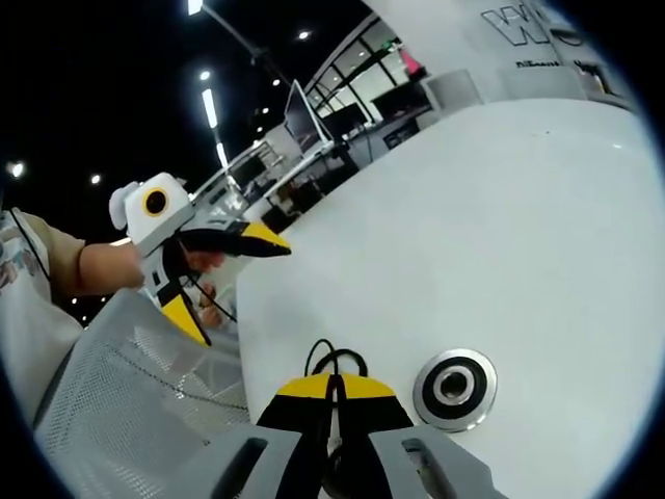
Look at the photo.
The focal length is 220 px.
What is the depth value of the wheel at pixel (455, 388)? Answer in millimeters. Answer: I'd estimate 78 millimeters.
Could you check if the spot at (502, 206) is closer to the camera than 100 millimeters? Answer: no
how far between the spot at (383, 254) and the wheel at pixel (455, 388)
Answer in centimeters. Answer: About 16.4 centimeters apart.
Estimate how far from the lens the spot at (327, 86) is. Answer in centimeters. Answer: Roughly 292.0 centimeters.
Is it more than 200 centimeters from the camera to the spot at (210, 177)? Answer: yes
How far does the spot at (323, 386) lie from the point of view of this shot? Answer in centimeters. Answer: That's 8.7 centimeters.
